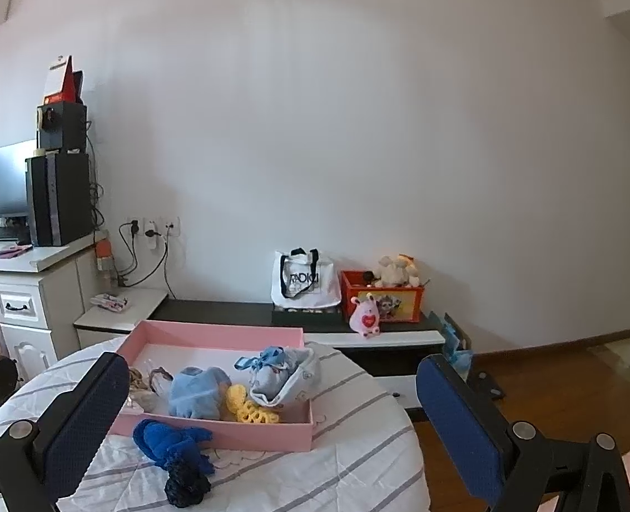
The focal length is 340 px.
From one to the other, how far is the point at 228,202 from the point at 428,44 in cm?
129.7

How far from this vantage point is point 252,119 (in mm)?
1449

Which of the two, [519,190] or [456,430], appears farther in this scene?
[519,190]

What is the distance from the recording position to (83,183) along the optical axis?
1.30m

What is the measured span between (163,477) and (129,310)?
1.22 meters

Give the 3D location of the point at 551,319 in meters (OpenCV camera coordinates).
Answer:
(1.660, 0.423, 1.938)

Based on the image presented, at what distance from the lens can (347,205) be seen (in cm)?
159.6

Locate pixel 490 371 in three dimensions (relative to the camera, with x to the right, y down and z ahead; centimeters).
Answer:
(112.3, 70.8, 186.5)

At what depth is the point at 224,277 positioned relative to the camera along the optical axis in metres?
1.61

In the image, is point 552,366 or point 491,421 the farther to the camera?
point 552,366

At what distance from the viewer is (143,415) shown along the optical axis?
0.34m

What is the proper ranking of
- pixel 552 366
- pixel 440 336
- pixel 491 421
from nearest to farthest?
1. pixel 491 421
2. pixel 440 336
3. pixel 552 366

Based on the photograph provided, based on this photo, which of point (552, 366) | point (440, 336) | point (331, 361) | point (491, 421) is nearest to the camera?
point (491, 421)

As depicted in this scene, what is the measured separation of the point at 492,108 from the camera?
5.090 feet

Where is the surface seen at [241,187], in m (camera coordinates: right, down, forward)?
(-0.333, -0.316, 1.516)

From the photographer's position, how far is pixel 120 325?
1.21 metres

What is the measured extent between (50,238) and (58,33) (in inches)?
47.59

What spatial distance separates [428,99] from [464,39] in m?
0.46

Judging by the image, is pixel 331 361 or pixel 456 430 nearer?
pixel 456 430

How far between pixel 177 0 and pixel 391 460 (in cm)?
191.3

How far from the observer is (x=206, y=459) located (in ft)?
1.09

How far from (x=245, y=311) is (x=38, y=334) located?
0.94 meters

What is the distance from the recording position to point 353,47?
4.633ft
